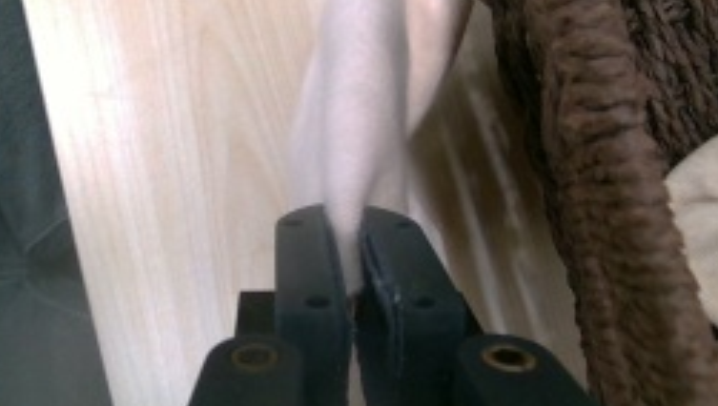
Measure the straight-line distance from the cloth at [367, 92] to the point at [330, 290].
44 mm.
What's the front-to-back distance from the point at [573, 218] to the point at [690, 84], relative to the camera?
73 mm.
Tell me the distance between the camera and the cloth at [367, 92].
113 mm.
